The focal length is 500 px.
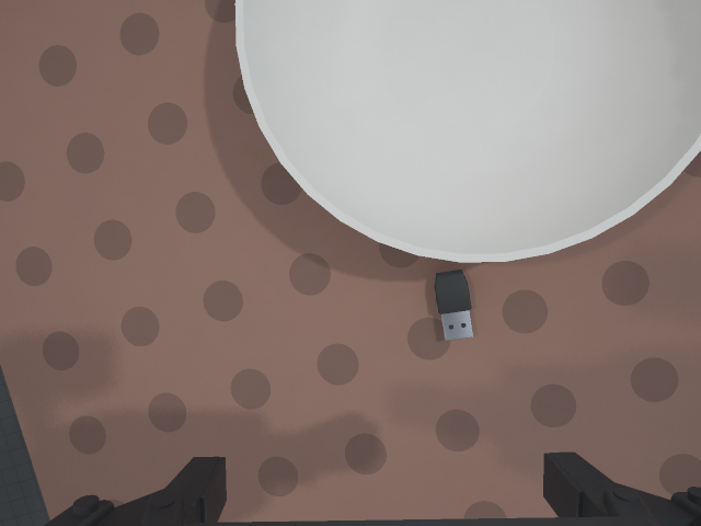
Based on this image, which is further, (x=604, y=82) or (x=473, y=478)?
(x=473, y=478)

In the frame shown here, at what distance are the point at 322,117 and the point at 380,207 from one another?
0.05 meters

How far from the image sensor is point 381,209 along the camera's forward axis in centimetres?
19.3

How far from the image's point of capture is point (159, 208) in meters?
0.23

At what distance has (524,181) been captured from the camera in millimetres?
203

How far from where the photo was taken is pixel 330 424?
230 mm

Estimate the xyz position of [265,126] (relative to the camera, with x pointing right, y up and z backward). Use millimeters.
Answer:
(-31, 49, -181)

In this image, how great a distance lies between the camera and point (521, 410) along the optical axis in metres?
0.22

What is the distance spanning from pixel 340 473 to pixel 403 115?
164mm

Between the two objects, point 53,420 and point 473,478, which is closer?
point 473,478

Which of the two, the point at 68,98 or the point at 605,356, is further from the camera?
the point at 68,98

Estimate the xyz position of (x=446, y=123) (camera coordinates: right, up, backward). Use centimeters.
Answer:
(4.1, 6.0, -21.3)

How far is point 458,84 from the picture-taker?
0.21 metres

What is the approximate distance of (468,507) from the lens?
225 mm

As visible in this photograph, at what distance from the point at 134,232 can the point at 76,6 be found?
109 mm

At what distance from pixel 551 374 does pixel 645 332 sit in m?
0.04

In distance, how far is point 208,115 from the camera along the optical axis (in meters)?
0.23

